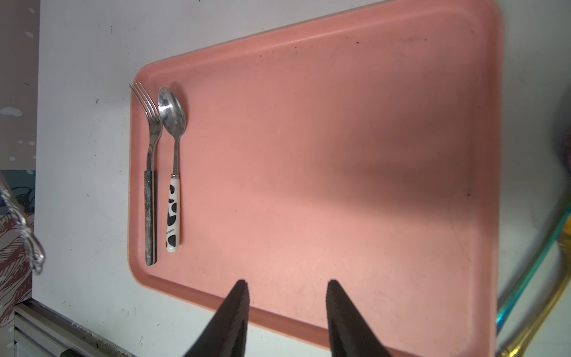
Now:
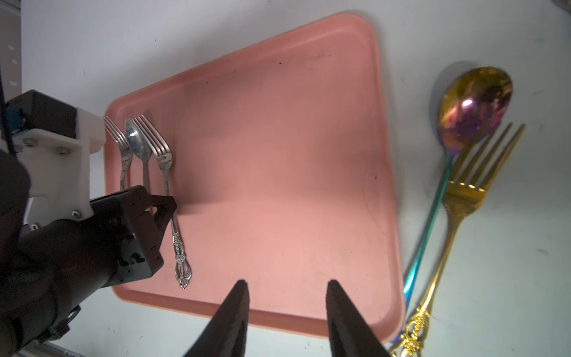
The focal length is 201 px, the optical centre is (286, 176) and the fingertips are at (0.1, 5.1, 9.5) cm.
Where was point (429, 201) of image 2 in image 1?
[535, 232]
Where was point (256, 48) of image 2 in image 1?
[330, 20]
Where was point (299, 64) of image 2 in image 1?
[383, 46]
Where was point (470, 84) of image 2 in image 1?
out of view
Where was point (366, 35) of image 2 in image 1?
[482, 18]
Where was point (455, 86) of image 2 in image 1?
out of view
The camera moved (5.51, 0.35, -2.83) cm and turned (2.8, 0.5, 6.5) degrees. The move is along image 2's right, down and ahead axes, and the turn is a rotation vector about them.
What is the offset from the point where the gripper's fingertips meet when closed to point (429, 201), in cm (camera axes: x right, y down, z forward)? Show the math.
Same point in image 1: (535, 232)
Lens distortion: small
With the camera's turn undone = (535, 232) rotated by (-2.8, -0.5, -6.5) degrees = (539, 213)
Shift in x = 539 - 429 = 110 px
Pixels from centre = 539 - 286 = 253 px
Depth = (focal length * move right - pixels from centre * move ahead) / shift = (201 * 5.51 - 253 * (-2.83)) / 110 = (1107.51 - (-715.99)) / 110 = 1823.5 / 110 = 16.6 cm
Right of the camera ≈ 11.9 cm
Down from the camera ≈ 1.9 cm
Offset = (right, down, depth) - fingertips = (11.9, 1.9, 16.6) - (0.1, 5.1, 9.5) = (11.8, -3.2, 7.1) cm
Between the fingers? no
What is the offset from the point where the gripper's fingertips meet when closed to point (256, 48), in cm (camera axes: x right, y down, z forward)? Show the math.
Same point in image 1: (330, 20)
Lens distortion: small
With the camera's turn undone = (330, 20) rotated by (-2.8, -0.5, -6.5) degrees = (310, 32)
Shift in x = 310 - 256 = 54 px
Pixels from centre = 310 - 286 = 24 px
Depth = (focal length * move right - pixels from centre * move ahead) / shift = (201 * 5.51 - 24 * (-2.83)) / 54 = (1107.51 - (-67.92)) / 54 = 1175.43 / 54 = 21.8 cm
Right of the camera ≈ -3.3 cm
Down from the camera ≈ -13.0 cm
Offset = (right, down, depth) - fingertips = (-3.3, -13.0, 21.8) - (0.1, 5.1, 9.5) = (-3.4, -18.1, 12.3) cm
Between the fingers? no
